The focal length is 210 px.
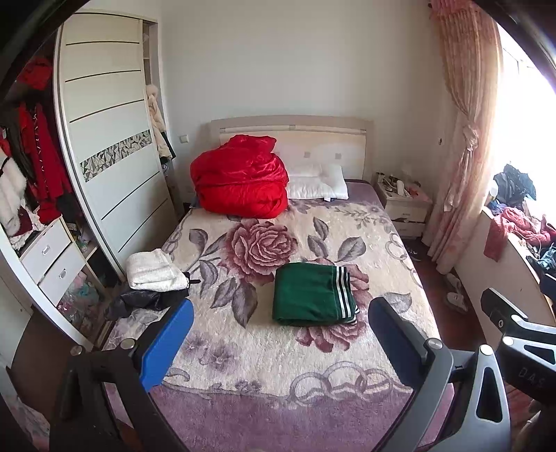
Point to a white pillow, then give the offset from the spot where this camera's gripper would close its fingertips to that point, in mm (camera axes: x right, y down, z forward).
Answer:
(318, 183), offset (295, -429, 1407)

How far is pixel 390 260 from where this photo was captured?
98.2 cm

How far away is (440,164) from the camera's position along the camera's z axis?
146.3cm

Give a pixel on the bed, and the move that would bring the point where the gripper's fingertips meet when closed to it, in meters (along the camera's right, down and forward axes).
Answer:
(278, 400), offset (-0.001, 0.474, 0.386)

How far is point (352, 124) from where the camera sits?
147.7 cm

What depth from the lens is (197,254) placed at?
3.554ft

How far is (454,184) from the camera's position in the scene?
3.537 feet

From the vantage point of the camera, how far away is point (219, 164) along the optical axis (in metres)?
1.210

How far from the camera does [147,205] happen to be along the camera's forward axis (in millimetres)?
1562

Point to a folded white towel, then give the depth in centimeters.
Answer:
[155,271], 80.9 centimeters

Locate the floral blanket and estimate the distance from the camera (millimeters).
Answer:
[264,243], 1143 millimeters

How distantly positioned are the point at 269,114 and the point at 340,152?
0.659 meters

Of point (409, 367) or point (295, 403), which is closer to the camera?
point (409, 367)

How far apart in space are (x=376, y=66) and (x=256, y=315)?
1.996m

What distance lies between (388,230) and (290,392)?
104.7 cm

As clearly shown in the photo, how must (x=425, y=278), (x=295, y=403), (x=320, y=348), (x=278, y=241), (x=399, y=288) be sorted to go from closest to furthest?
(x=295, y=403) → (x=320, y=348) → (x=399, y=288) → (x=278, y=241) → (x=425, y=278)

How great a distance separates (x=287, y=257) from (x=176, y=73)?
1862 mm

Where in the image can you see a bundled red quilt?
(240, 181)

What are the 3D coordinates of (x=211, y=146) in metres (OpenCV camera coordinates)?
(-0.609, -0.803, 1.737)

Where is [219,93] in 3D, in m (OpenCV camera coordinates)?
(-0.508, -1.214, 1.474)

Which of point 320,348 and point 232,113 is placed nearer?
point 320,348

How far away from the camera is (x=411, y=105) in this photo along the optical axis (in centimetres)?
135.7
